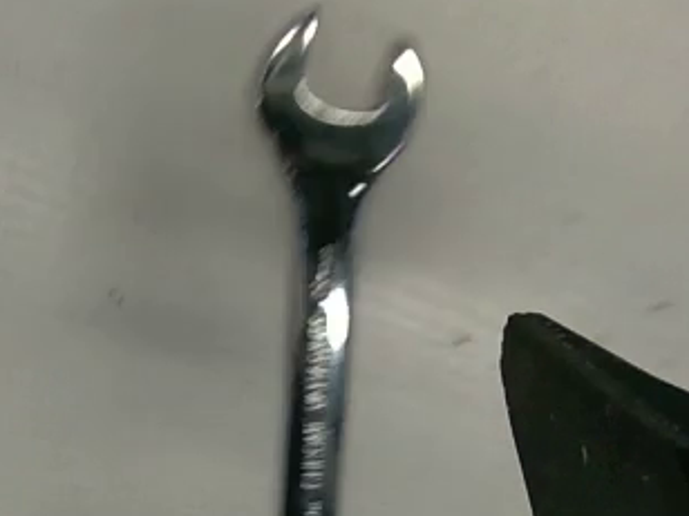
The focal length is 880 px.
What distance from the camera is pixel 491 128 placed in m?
0.195

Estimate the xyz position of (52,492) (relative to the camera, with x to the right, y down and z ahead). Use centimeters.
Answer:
(-7.2, 5.8, 21.1)

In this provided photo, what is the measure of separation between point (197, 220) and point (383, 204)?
0.137 feet

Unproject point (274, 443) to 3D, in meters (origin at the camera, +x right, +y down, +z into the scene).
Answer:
(-0.017, 0.045, 0.212)

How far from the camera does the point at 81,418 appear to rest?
20.6cm

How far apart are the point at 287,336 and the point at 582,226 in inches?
2.83

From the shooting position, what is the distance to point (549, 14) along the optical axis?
189 millimetres

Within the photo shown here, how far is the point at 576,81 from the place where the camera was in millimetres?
194

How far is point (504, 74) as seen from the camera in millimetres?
192

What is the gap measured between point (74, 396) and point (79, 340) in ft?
0.047

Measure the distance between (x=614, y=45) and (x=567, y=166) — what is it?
2.8cm

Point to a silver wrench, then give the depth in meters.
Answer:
(325, 389), 0.209 meters

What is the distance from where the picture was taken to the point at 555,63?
0.192 m

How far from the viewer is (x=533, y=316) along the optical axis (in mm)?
142

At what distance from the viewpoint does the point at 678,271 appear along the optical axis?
208 mm

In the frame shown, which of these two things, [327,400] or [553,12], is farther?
[327,400]

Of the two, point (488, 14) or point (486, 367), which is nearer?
point (488, 14)
